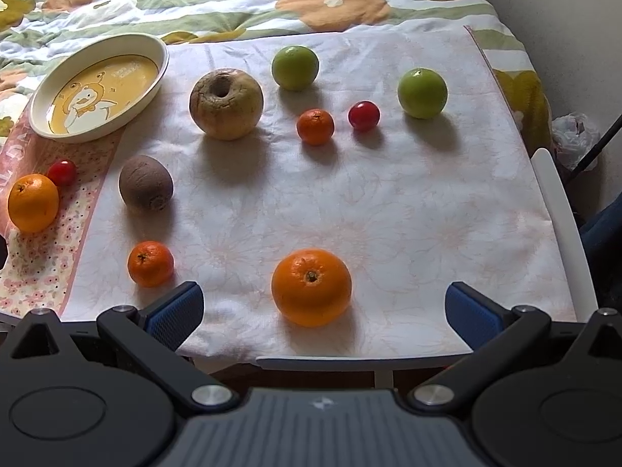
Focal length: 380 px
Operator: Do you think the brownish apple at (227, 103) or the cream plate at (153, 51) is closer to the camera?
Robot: brownish apple
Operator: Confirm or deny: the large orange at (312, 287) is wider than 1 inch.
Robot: yes
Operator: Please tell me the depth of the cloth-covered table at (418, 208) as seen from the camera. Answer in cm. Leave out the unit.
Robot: 33.8
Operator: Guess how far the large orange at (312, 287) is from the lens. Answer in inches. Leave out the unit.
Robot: 9.9
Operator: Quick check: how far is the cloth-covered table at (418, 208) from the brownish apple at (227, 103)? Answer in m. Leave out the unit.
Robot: 0.201
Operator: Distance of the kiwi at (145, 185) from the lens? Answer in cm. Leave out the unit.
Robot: 30.7
